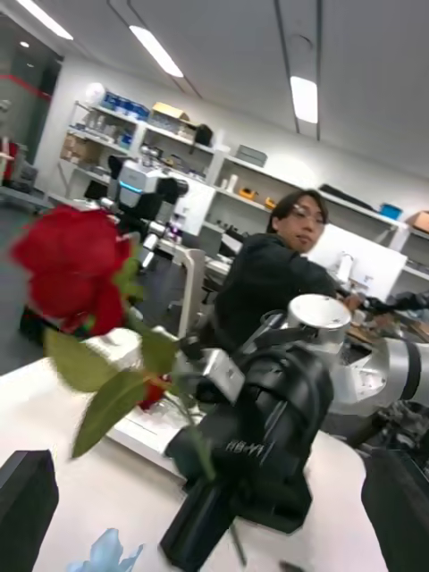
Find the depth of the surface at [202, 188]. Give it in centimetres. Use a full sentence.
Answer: Relative to the camera, the surface at [202, 188] sits at a depth of 287 centimetres.
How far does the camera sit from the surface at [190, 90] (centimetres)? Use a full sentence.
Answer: The distance from the camera to the surface at [190, 90] is 536 centimetres.
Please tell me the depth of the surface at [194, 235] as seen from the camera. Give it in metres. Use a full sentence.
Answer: Relative to the camera, the surface at [194, 235] sits at a depth of 2.98 metres.
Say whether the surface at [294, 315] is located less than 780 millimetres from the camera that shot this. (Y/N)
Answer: Y.
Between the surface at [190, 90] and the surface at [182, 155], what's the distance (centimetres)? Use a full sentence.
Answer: The distance separating the surface at [190, 90] and the surface at [182, 155] is roughly 100 centimetres.
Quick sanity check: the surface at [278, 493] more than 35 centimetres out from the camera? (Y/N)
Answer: N.
